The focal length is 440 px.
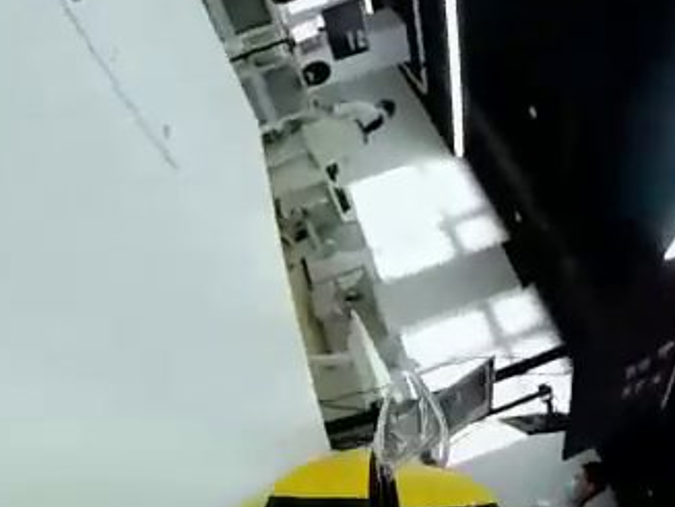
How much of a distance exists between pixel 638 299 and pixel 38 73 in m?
0.957

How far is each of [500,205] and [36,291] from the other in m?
5.596

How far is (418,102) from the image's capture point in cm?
632.8

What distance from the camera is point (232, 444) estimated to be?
37.4 centimetres

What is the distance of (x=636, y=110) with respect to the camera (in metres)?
2.288

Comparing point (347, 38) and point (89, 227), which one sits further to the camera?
point (347, 38)

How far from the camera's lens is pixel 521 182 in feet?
14.687

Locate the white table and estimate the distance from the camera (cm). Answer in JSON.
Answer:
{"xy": [21, 273], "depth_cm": 19.2}

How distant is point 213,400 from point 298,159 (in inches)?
138.55

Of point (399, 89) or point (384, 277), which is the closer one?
point (384, 277)

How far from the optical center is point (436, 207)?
554.6 cm

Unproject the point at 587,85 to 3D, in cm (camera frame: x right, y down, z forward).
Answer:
(183.9, -127.2, 271.0)

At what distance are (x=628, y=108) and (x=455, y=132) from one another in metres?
3.233

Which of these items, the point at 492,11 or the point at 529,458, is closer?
the point at 492,11

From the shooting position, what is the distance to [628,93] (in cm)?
230.0

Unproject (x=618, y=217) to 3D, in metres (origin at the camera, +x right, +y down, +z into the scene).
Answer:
(2.204, -0.288, 2.936)

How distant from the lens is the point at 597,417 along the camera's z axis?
0.883m

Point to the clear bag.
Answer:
(411,415)

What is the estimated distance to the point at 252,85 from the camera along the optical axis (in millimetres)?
2968
